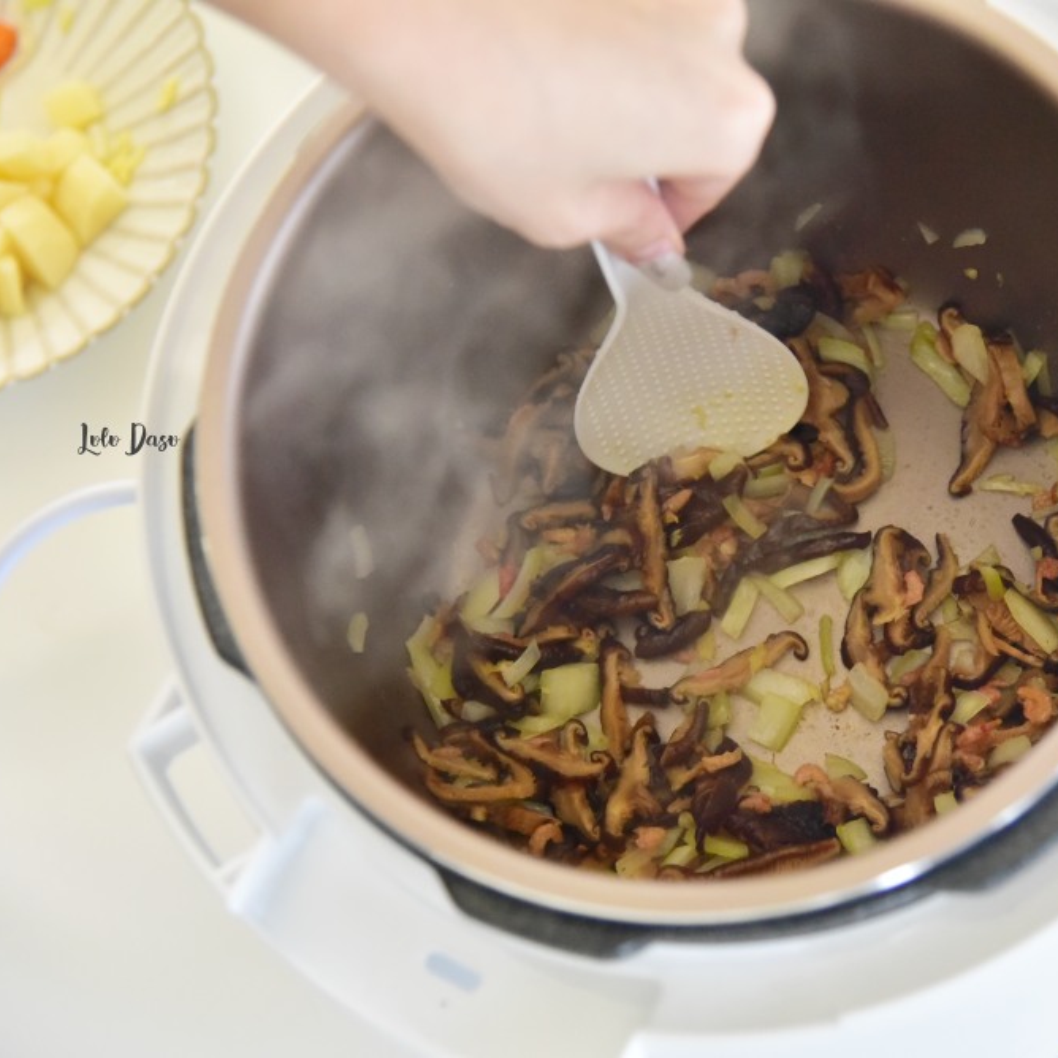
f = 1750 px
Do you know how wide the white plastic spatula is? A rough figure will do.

6 cm.

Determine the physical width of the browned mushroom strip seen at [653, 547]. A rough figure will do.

1 cm.

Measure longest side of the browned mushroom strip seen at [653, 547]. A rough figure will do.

5 cm.

